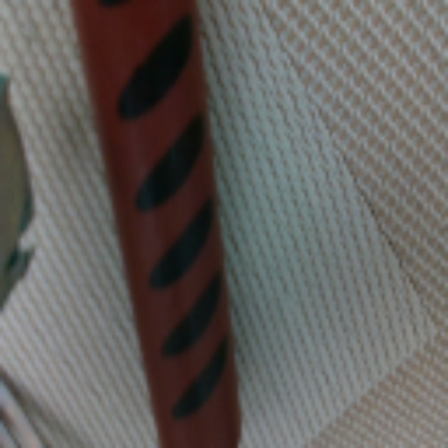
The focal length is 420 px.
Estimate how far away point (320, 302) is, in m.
0.092
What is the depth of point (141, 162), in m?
0.062
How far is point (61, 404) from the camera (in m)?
0.097
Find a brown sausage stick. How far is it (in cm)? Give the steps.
Position in the image: (173, 229)
Edge pixels: (122, 227), (216, 217)
Size in the image = √((216 − 122)² + (227 − 217)²) = 95 px
Actual size ≈ 1.5 cm
Distance = focal length × actual size / size in the image = 420 × 1.5 / 95 = 6.6 cm
